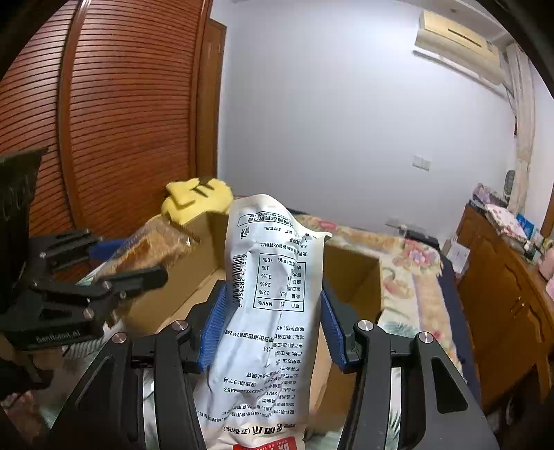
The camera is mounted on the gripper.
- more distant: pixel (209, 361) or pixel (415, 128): pixel (415, 128)
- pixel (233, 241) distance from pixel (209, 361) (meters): 0.065
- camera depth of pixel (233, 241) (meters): 0.116
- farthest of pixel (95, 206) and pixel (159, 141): pixel (159, 141)
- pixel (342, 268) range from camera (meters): 0.319
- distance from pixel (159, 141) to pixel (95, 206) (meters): 0.427
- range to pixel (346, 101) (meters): 1.469
